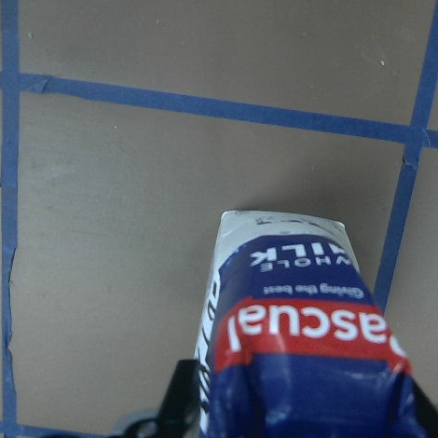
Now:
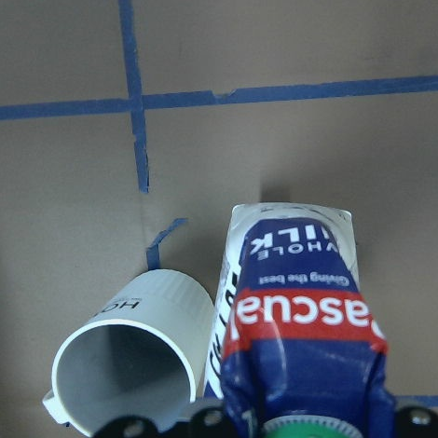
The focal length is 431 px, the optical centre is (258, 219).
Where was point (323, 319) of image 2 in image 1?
moved
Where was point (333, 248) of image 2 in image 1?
moved
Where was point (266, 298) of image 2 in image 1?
moved
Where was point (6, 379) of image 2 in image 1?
out of view
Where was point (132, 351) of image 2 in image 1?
out of view
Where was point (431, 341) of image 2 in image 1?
out of view
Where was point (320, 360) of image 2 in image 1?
moved
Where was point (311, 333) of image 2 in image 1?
moved
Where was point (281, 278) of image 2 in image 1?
moved
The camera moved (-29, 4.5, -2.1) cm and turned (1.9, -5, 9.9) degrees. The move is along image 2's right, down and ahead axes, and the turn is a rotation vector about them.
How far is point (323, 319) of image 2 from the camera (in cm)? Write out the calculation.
In image 1: it moved, so can't triangulate
Depth by eye ≈ 13.7 cm
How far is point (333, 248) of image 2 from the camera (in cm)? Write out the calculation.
In image 1: it moved, so can't triangulate
Depth by eye ≈ 17.2 cm
